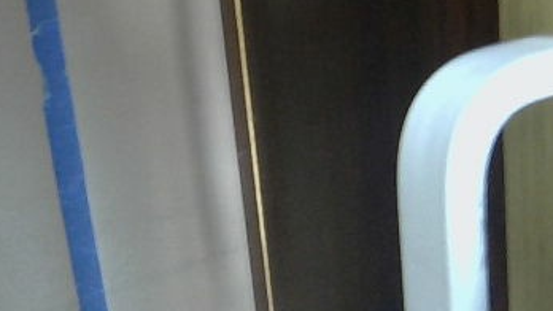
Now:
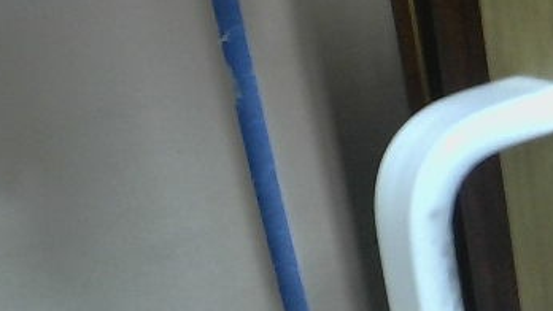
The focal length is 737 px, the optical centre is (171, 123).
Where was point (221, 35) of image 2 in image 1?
[32, 28]
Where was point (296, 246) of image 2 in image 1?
[102, 266]
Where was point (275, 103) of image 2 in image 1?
[89, 108]
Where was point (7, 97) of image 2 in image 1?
out of view
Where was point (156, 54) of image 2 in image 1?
out of view
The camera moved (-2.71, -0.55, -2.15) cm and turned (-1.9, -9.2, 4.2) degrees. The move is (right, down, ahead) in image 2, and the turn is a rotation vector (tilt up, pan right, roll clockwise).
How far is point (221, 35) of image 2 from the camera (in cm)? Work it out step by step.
In image 1: (32, 28)
Lens distortion: small
Corrected for the turn = (32, 28) rotated by (1.9, 9.2, -4.2) degrees = (144, 11)
Shift in x = 144 − 221 = -77 px
Pixels from centre = 144 − 171 = -27 px
Depth = (focal length × move right − pixels from centre × move ahead) / shift = (737 × (-2.71) − (-27) × (-2.15)) / (-77) = (-1997.27 − 58.05) / (-77) = -2055.32 / (-77) = 26.7 cm
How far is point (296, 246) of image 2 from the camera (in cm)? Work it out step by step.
In image 1: (102, 266)
Lens distortion: small
Corrected for the turn = (102, 266) rotated by (1.9, 9.2, -4.2) degrees = (230, 241)
Shift in x = 230 − 296 = -66 px
Pixels from centre = 230 − 171 = 59 px
Depth = (focal length × move right − pixels from centre × move ahead) / shift = (737 × (-2.71) − 59 × (-2.15)) / (-66) = (-1997.27 − (-126.85)) / (-66) = -1870.42 / (-66) = 28.3 cm
